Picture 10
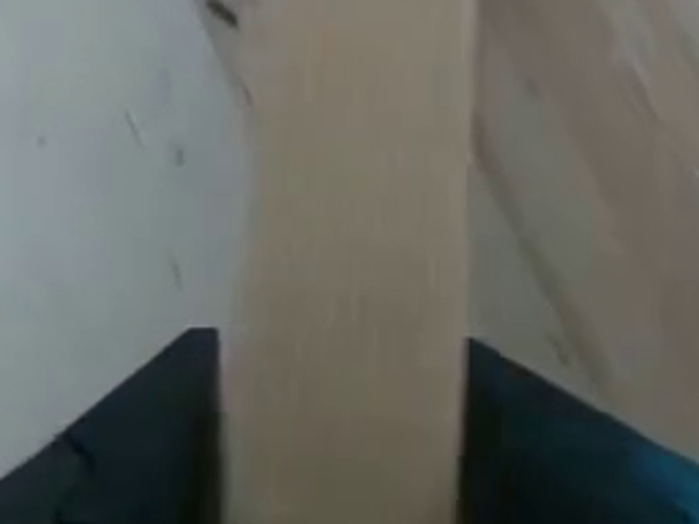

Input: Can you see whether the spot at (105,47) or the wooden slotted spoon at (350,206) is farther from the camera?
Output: the spot at (105,47)
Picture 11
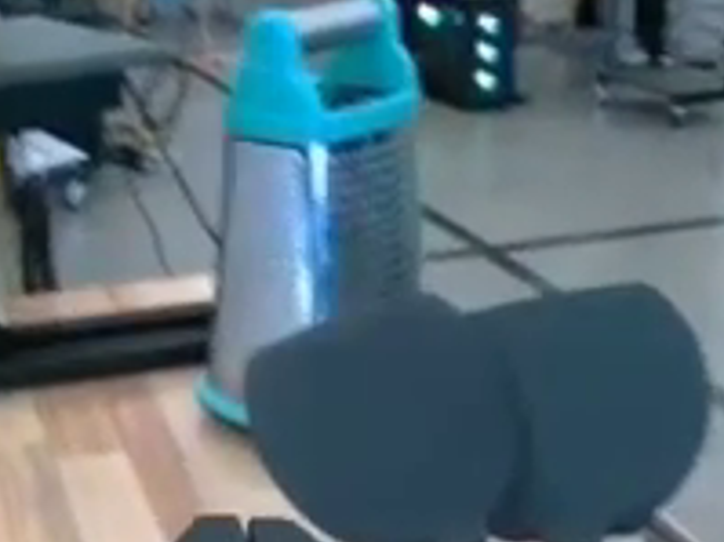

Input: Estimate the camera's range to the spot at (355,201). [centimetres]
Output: Roughly 70.0 cm.
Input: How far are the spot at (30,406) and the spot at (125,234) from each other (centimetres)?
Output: approx 275.0 cm
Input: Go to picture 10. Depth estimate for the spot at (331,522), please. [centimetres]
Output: I'd say 8.3 cm.
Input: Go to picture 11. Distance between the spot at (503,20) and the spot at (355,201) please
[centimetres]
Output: Best guess: 440.7 cm.
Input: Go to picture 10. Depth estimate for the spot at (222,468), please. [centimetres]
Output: Roughly 8.3 cm.
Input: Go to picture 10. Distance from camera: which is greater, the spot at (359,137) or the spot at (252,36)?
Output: My answer is the spot at (252,36).
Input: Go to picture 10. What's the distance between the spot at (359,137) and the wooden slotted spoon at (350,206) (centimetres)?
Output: My estimate is 0.8 cm.
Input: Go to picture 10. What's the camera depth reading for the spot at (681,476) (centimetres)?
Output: The spot at (681,476) sits about 7.2 cm away.
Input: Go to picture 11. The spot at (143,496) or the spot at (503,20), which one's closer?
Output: the spot at (143,496)
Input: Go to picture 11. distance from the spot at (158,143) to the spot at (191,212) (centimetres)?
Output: About 59.6 cm.
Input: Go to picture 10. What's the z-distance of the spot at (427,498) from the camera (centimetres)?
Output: About 8.4 cm from the camera.
